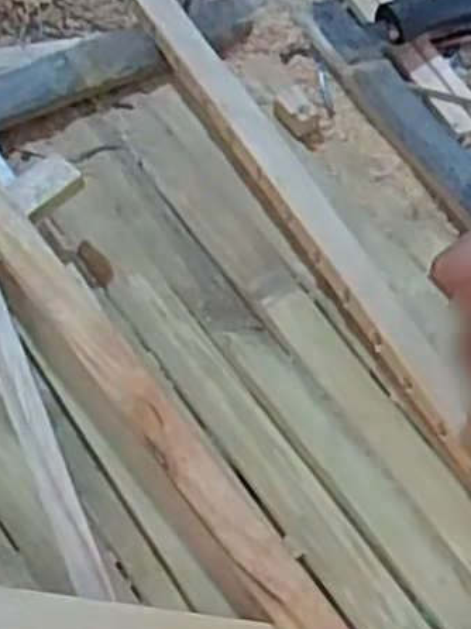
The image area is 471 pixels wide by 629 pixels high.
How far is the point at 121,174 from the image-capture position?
347 mm

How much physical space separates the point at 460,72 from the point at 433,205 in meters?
0.505

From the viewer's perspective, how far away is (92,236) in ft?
1.094

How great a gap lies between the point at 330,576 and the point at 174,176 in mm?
155

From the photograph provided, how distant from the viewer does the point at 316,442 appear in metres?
0.303

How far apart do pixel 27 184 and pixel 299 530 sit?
0.138 meters

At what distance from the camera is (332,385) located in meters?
0.315

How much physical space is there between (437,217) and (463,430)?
0.090 metres

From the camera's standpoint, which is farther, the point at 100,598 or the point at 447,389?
the point at 447,389

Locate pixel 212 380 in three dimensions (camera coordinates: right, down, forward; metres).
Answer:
(-0.008, 0.022, 0.311)

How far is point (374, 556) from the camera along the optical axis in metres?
0.284

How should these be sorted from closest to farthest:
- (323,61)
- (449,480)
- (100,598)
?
(100,598)
(449,480)
(323,61)

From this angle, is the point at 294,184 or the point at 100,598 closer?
the point at 100,598

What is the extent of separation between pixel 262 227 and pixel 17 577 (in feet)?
0.490

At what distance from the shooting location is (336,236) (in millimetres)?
325

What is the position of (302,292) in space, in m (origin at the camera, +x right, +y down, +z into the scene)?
(0.023, -0.007, 0.331)

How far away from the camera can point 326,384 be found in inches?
12.41

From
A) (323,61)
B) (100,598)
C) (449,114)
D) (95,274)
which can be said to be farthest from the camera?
(449,114)

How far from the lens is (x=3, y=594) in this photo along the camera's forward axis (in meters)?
0.247

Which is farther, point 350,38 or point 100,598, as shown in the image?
point 350,38

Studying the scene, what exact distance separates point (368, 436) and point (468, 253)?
7.7cm

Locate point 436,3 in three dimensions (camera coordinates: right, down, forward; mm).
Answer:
(165, -251, 817)

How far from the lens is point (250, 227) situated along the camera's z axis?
13.52 inches
